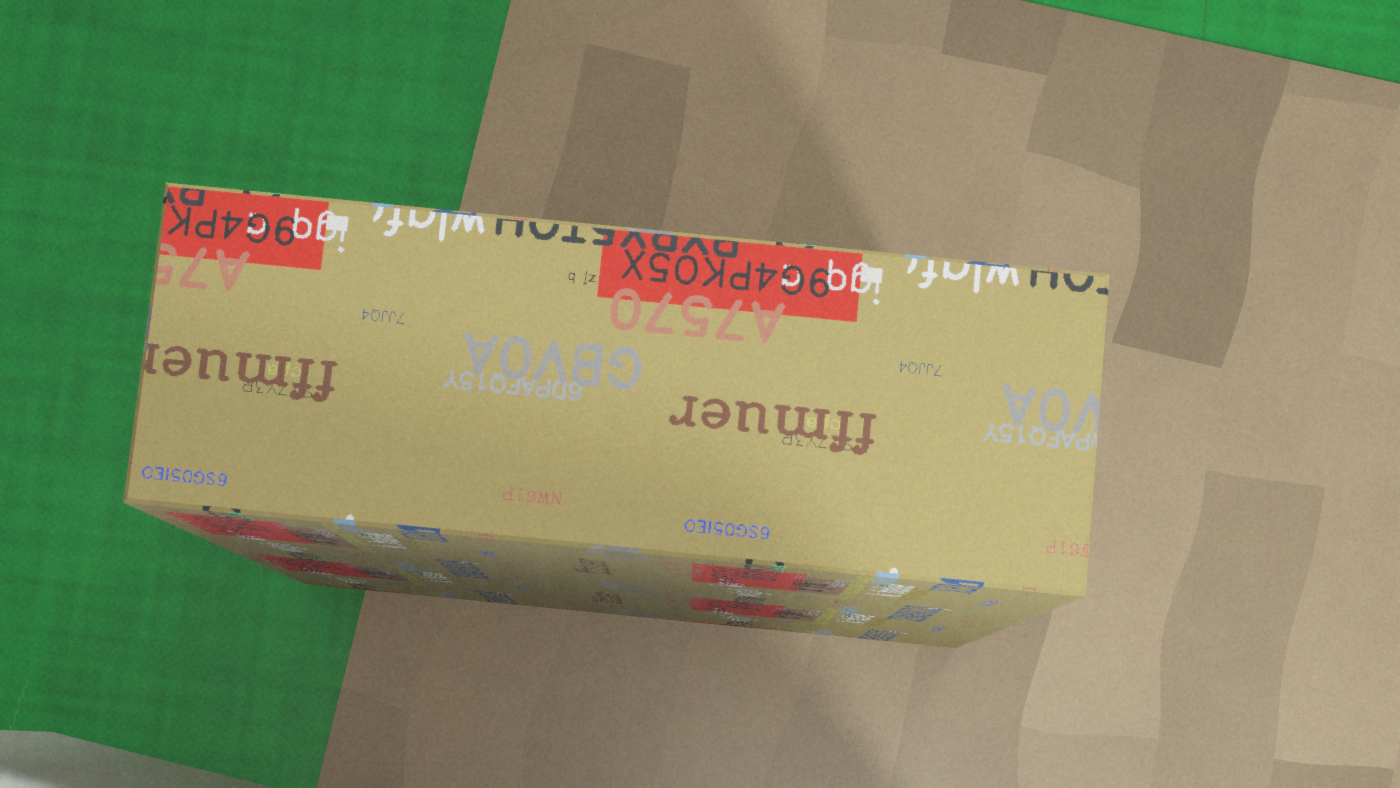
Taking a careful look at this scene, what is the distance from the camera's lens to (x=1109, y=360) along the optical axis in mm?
655

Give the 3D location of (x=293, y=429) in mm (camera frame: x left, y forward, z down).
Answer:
(72, 438, 6)

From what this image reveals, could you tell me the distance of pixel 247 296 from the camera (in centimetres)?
44.1

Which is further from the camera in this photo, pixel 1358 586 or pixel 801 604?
pixel 1358 586

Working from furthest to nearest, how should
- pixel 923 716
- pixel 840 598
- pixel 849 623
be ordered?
pixel 923 716, pixel 849 623, pixel 840 598

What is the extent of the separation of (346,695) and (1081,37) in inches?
10.41

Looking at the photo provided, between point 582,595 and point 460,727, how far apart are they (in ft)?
0.273

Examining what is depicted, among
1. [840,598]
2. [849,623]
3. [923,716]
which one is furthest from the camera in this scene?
[923,716]

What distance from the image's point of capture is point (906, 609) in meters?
0.514

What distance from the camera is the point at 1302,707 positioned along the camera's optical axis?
0.642 m

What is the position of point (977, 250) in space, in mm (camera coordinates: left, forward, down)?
(-74, 659, -38)

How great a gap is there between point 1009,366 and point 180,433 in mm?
148

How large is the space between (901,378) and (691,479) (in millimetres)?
42

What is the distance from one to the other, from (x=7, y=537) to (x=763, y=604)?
22.3 centimetres

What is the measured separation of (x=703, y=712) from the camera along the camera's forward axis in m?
0.641

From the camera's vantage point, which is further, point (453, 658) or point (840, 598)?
point (453, 658)

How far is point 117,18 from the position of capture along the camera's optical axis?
26.32 inches

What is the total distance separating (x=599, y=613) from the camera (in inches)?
25.37

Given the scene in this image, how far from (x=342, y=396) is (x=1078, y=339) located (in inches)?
5.21

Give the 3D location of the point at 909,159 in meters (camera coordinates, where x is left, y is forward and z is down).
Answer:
(-0.056, 0.663, -0.063)

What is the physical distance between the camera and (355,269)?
1.451 ft

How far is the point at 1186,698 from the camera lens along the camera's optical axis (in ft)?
2.107
